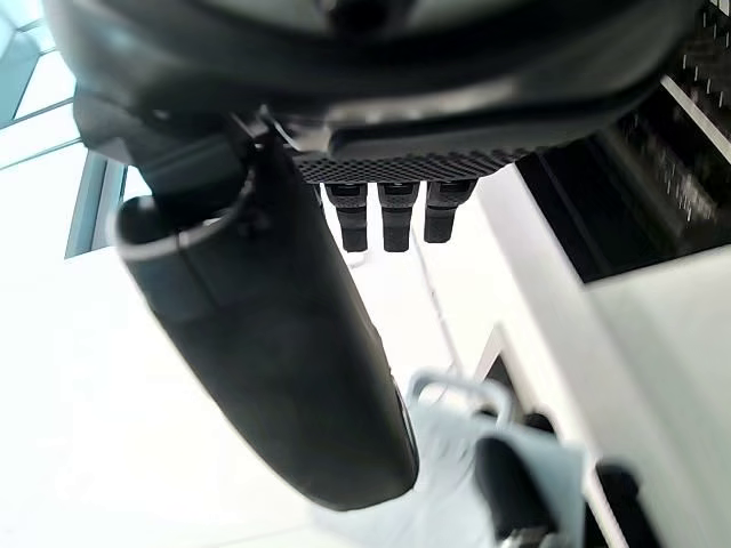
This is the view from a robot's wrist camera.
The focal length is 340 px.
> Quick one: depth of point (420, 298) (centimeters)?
About 62.1 cm from the camera.
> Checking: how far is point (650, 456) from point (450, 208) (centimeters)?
16.6 cm
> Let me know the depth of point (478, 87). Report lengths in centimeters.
I'd say 4.7 cm.
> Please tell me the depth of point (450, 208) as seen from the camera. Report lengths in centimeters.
Roughly 13.6 cm from the viewpoint.
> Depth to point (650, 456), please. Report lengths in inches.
6.8 in from the camera.
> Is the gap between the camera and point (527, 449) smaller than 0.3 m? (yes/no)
Yes
